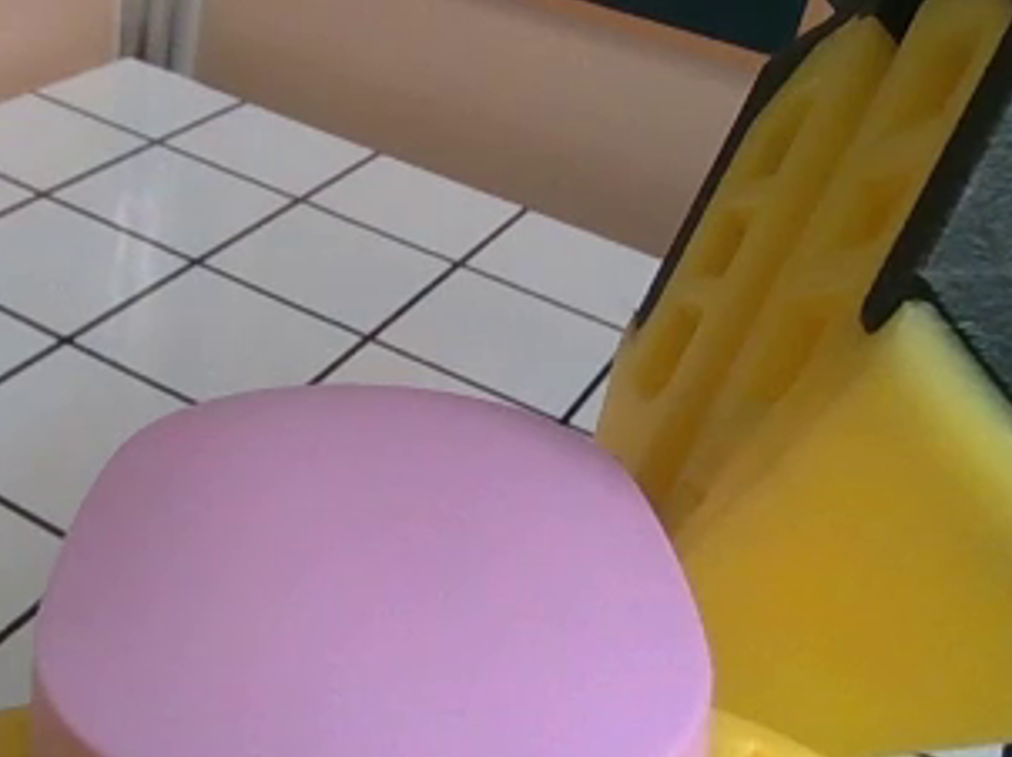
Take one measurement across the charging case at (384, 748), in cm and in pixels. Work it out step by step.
Physical size ≈ 3.5 cm
Edges: (31, 748), (708, 748)
Size in the image = 708 − 31 = 677 px
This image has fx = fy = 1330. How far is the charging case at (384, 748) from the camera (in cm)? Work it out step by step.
Depth = focal length × physical size ÷ size in the image = 1330 × 3.5 ÷ 677 = 6.9 cm
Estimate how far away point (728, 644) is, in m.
0.103
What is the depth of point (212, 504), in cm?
8.2
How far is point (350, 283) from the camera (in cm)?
67.2
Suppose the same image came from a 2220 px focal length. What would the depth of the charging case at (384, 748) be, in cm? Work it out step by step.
Depth = focal length × physical size ÷ size in the image = 2220 × 3.5 ÷ 677 = 11.5 cm
